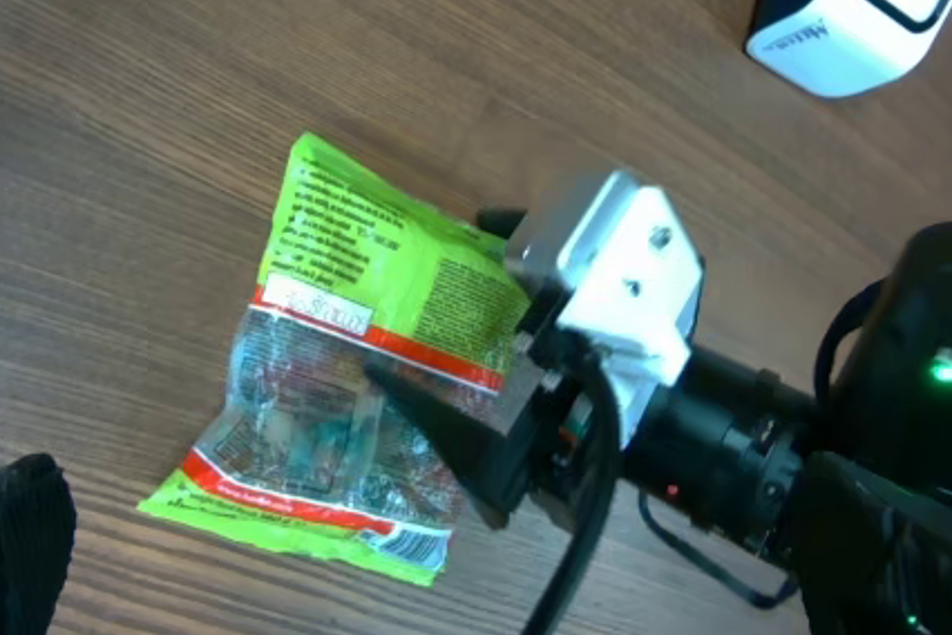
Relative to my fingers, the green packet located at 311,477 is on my left.
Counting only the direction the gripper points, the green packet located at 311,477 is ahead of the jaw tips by 145 mm.
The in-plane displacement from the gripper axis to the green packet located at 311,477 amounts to 48 mm to the left and 139 mm down.
